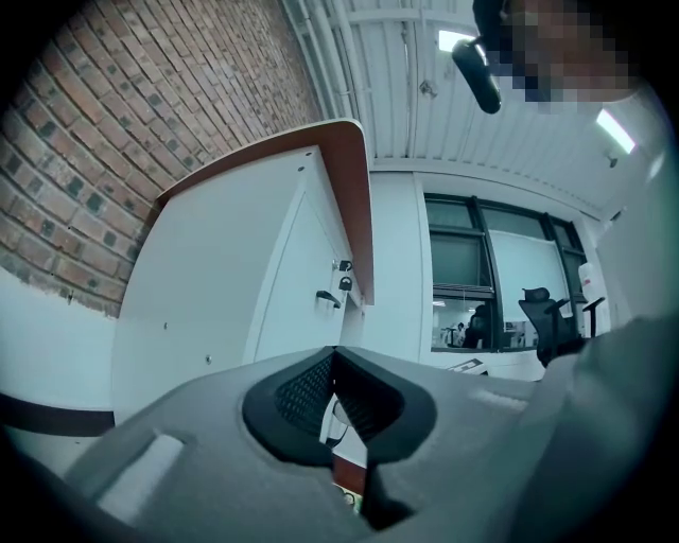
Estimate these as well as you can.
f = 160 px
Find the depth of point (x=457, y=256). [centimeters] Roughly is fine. 179
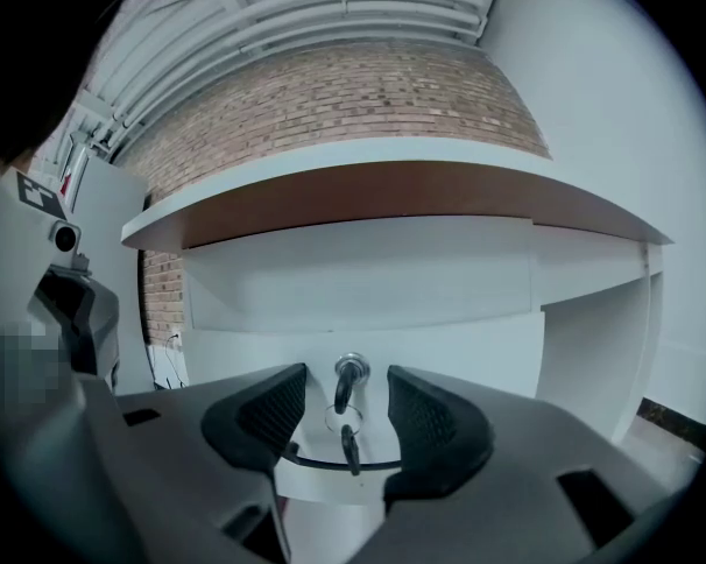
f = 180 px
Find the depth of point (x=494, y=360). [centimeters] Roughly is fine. 10
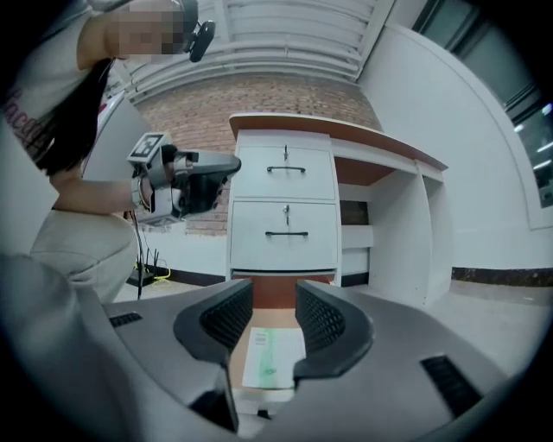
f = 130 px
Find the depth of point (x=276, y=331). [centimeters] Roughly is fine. 27
